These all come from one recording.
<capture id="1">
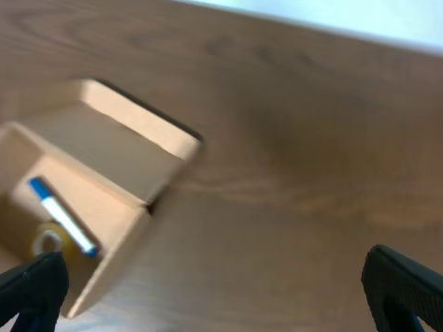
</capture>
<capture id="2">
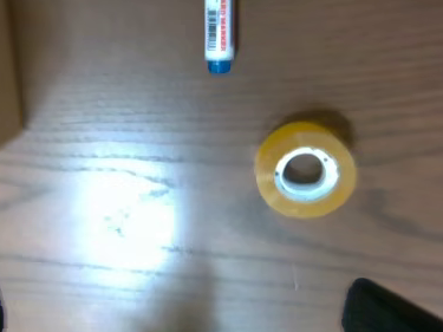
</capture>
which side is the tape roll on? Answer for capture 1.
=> left
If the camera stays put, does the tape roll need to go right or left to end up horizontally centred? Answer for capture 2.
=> left
